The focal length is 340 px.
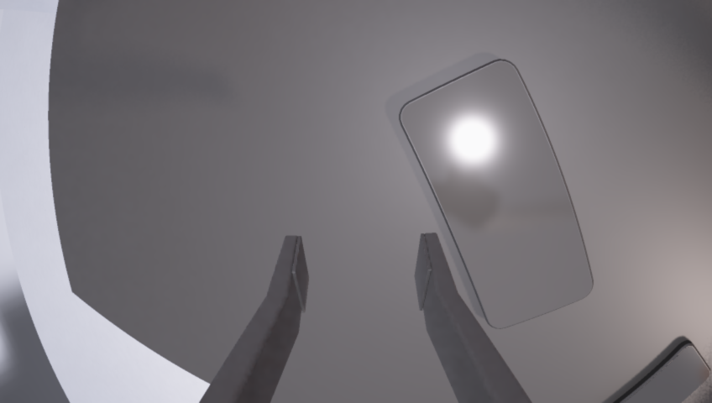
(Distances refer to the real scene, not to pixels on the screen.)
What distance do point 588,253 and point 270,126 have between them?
233 mm

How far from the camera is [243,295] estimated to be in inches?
10.86

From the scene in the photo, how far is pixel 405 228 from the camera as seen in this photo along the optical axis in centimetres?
21.7

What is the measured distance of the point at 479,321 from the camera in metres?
0.214

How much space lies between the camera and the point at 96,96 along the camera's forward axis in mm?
295

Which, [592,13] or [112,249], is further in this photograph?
[112,249]

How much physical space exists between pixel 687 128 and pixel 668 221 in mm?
63

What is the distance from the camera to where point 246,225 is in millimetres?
257

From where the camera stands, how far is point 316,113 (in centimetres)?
21.9

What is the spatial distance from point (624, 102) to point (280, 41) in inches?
9.05

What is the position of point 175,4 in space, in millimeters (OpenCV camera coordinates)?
(-161, -176, 236)

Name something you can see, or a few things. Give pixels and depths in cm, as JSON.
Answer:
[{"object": "phone", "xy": [500, 192], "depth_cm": 18.5}]

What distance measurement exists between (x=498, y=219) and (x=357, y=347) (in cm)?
14.7

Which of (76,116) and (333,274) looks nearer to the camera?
(333,274)

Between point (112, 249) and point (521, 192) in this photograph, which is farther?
point (112, 249)

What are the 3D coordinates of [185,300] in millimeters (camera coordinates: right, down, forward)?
(-176, 102, 307)

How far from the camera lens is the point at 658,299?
0.548 ft

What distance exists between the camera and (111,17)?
26.6 cm
